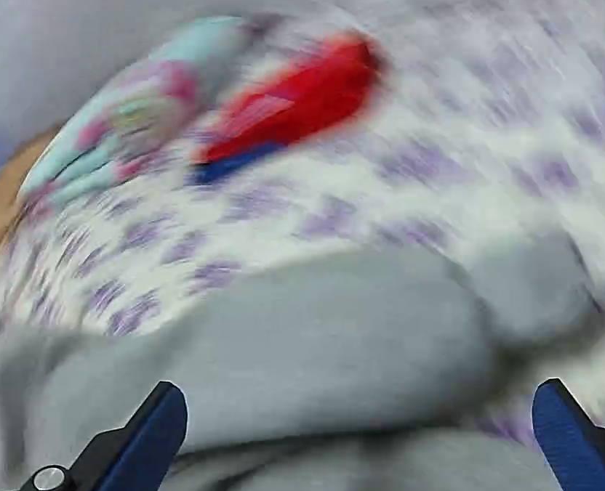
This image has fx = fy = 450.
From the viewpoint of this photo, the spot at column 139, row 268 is 457 mm away.
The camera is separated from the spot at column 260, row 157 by 500 mm.
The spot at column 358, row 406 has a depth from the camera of 170 mm.
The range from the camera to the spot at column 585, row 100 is 309 mm.
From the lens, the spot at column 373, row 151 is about 395 mm away.
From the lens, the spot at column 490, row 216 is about 262 mm away.
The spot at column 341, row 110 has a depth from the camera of 468 mm.
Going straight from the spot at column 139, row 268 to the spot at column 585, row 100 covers 458 mm.
